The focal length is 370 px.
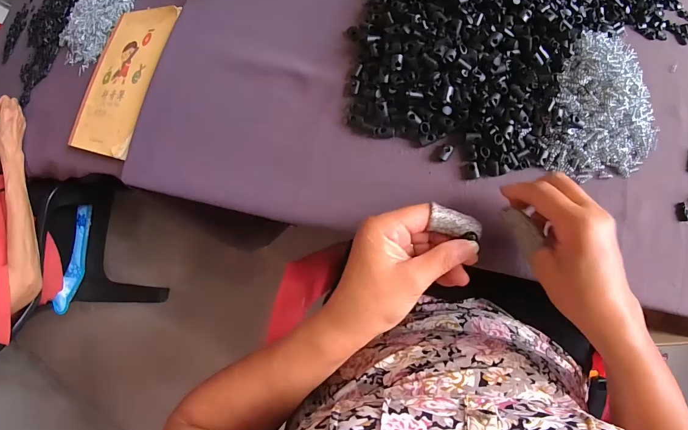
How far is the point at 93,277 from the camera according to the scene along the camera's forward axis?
2.334 feet

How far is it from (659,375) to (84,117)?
731 millimetres

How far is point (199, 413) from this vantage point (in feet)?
0.929

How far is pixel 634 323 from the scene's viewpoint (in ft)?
0.688

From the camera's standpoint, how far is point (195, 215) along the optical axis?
3.171 feet

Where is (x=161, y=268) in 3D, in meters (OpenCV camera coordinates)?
(-0.540, 0.142, 0.996)

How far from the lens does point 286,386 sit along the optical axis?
0.278m

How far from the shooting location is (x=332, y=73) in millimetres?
347

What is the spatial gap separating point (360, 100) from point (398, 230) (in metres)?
0.140

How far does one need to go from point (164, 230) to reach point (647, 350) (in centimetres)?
110.6

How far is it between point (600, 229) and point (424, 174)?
16.2 cm

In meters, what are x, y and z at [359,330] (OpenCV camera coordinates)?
(0.010, 0.082, 0.259)

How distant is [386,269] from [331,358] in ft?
0.267

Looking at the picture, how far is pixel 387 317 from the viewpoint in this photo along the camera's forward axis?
25.5 cm

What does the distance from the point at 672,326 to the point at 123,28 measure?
1158 mm

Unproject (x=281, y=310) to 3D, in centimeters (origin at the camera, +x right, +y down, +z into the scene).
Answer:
(-6.8, 9.9, 38.3)

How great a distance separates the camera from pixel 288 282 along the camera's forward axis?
0.392m

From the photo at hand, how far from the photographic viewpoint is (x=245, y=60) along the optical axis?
0.365 metres
